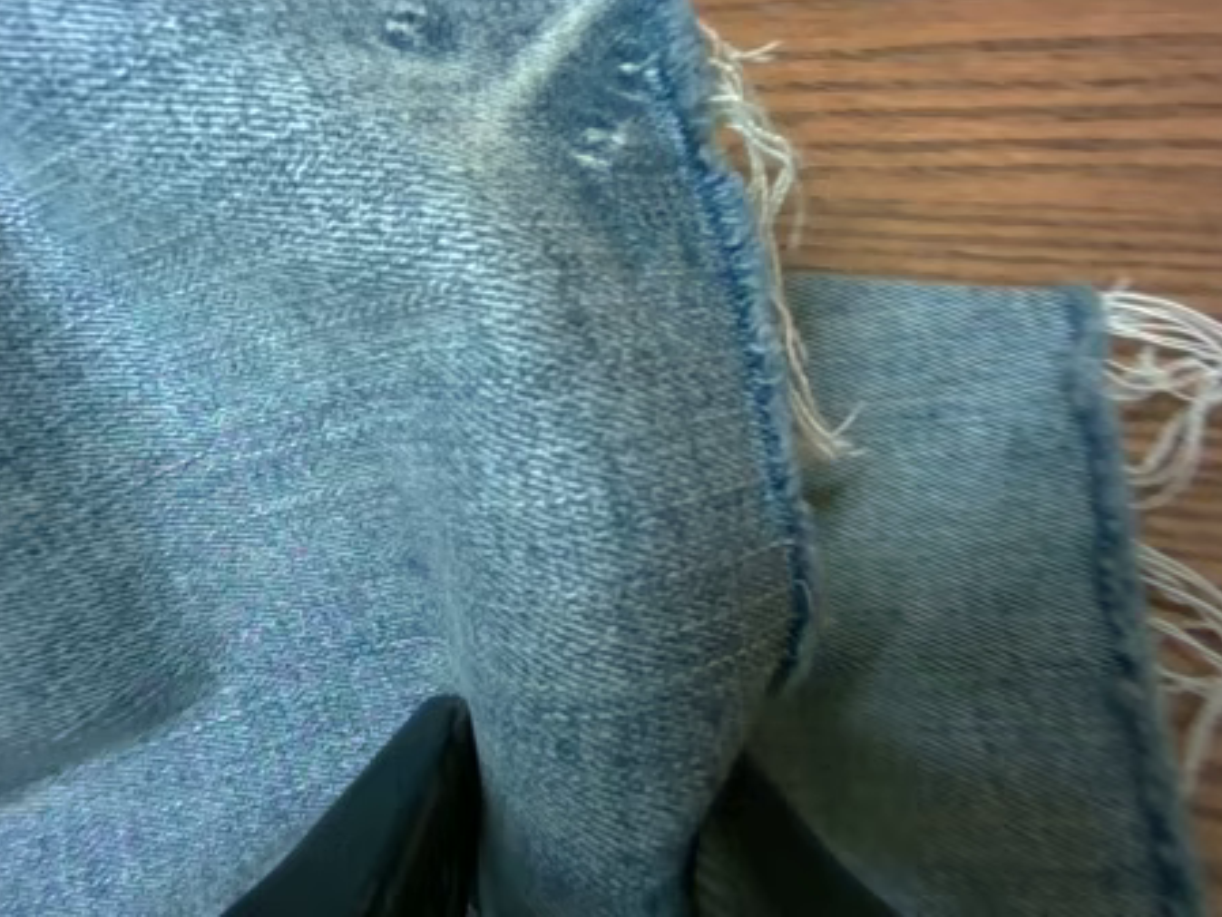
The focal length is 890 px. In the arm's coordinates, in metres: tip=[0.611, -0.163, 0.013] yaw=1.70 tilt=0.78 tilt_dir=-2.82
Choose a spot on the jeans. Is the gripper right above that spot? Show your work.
Jeans: pixel (243, 404)
Spot straight below the gripper: (559, 747)
Gap right in the image ≈ -0.038 m
Gap up in the image ≈ 0.039 m
Image right, in the arm's axes = (cos(yaw), sin(yaw)) = (cos(1.70), sin(1.70)) = (-0.129, 0.992)
Image up, in the arm's axes = (-sin(yaw), cos(yaw)) = (-0.992, -0.129)
Move = gap right · image right + gap up · image up = -0.038 · (-0.129, 0.992) + 0.039 · (-0.992, -0.129) = (-0.034, -0.043) m
New position = tip + move = (0.611, -0.163) + (-0.034, -0.043) = (0.577, -0.206) m
Length of the move = √((-0.034)² + (-0.043)²) = 0.055 m
Lined up (within 0.02 m)? 0.055 ≥ 0.02, so no
